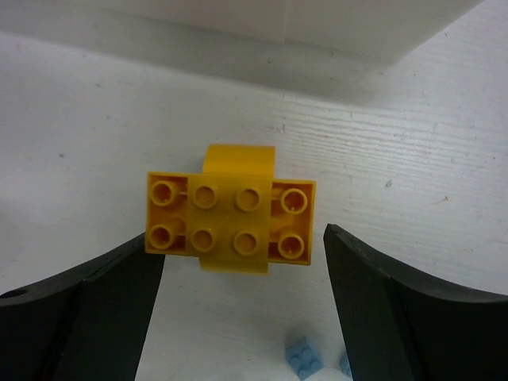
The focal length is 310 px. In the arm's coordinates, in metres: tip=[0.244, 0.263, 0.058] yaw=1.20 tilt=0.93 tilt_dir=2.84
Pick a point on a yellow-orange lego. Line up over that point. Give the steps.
Yellow-orange lego: pixel (235, 217)
Spot straight below the gripper: (244, 233)
Error right in the image ≈ 0.002 m
Error up in the image ≈ 0.008 m
Image right, in the arm's axes = (cos(yaw), sin(yaw)) = (cos(1.20), sin(1.20)) = (0.362, 0.932)
Image up, in the arm's axes = (-sin(yaw), cos(yaw)) = (-0.932, 0.362)
Move = error right · image right + error up · image up = 0.002 · (0.362, 0.932) + 0.008 · (-0.932, 0.362) = (-0.007, 0.005) m
Goal = tip + move = (0.244, 0.263) + (-0.007, 0.005) = (0.237, 0.268) m
Distance to move = √((-0.007)² + 0.005²) = 0.009 m
Already lined up (within 0.02 m)? 0.009 < 0.02, so yes
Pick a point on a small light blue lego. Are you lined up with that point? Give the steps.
Small light blue lego: pixel (304, 359)
Spot straight below the gripper: (244, 233)
Error right in the image ≈ 0.029 m
Error up in the image ≈ -0.074 m
Image right, in the arm's axes = (cos(yaw), sin(yaw)) = (cos(1.20), sin(1.20)) = (0.362, 0.932)
Image up, in the arm's axes = (-sin(yaw), cos(yaw)) = (-0.932, 0.362)
Move = error right · image right + error up · image up = 0.029 · (0.362, 0.932) + (-0.074) · (-0.932, 0.362) = (0.079, 0.000) m
Goal = tip + move = (0.244, 0.263) + (0.079, 0.000) = (0.323, 0.263) m
Distance to move = √(0.079² + 0.000²) = 0.079 m
Lined up (within 0.02 m)? 0.079 ≥ 0.02, so no
